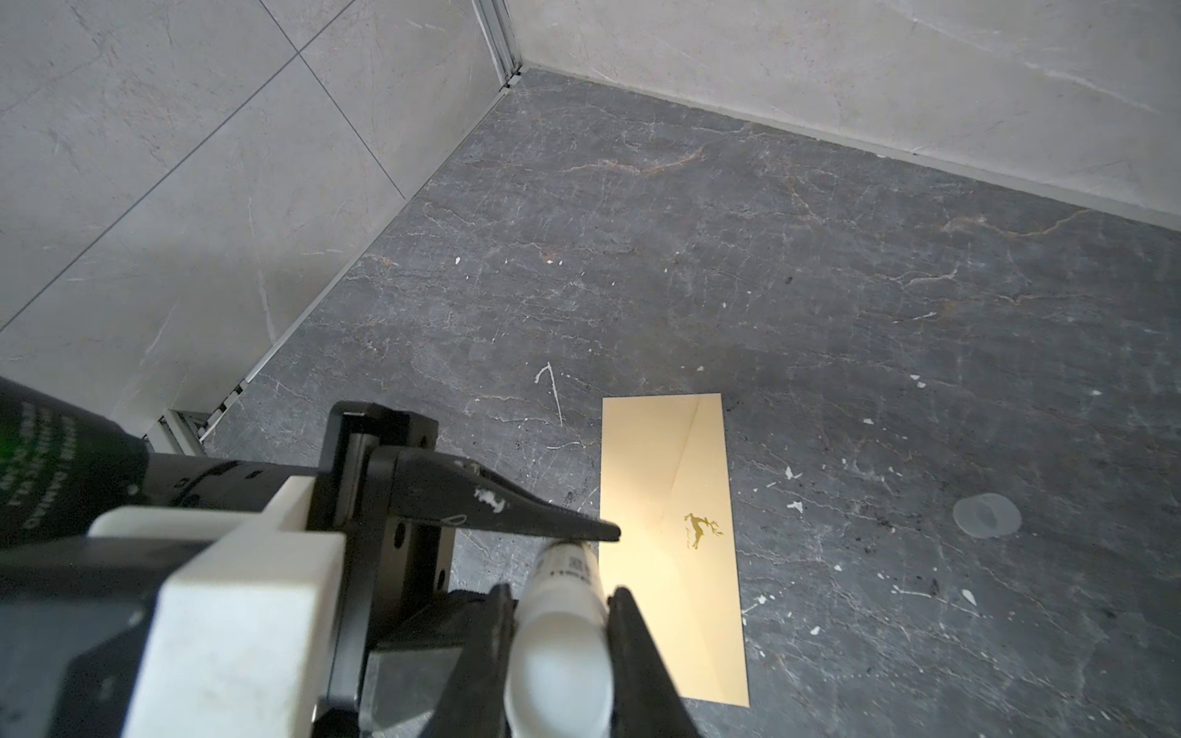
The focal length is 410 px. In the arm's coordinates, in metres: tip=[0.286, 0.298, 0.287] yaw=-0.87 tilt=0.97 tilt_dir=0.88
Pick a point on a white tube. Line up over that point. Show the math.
White tube: at (561, 632)
Spot straight below the gripper: (559, 605)
Error right in the image ≈ 0.005 m
Error up in the image ≈ -0.004 m
Image right, in the arm's axes = (cos(yaw), sin(yaw)) = (cos(-0.87), sin(-0.87)) = (0.645, -0.764)
Image up, in the arm's axes = (-sin(yaw), cos(yaw)) = (0.764, 0.645)
Move = error right · image right + error up · image up = 0.005 · (0.645, -0.764) + (-0.004) · (0.764, 0.645) = (0.000, -0.006) m
Goal = tip + move = (0.286, 0.298) + (0.000, -0.006) = (0.286, 0.292) m
Distance to move = √(0.000² + (-0.006)²) = 0.006 m
Lined up before the move (within 0.02 m)? 0.006 < 0.02, so yes
